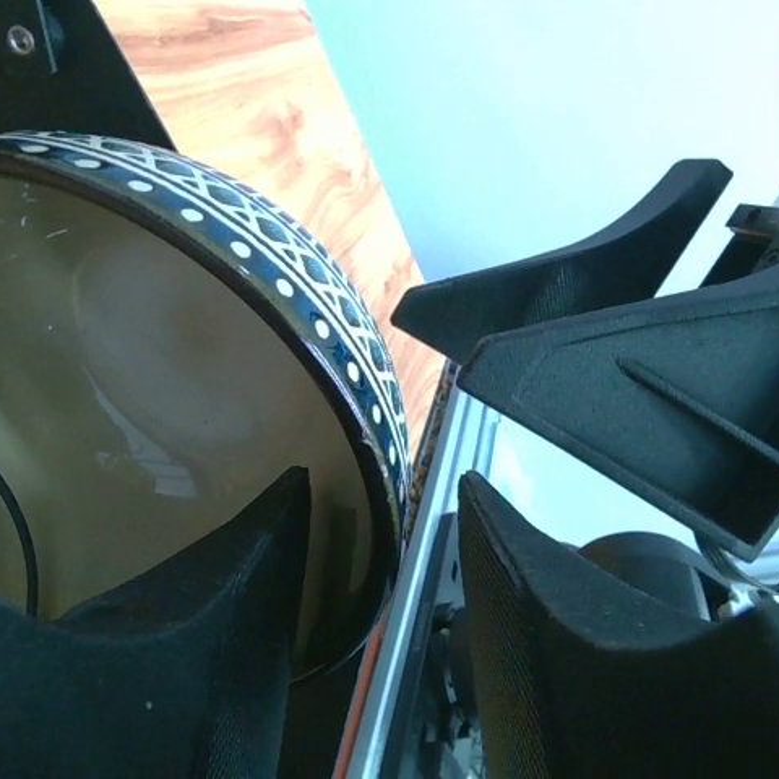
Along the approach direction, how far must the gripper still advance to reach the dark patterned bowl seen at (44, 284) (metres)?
0.015 m
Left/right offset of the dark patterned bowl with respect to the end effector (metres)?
Left 0.062 m
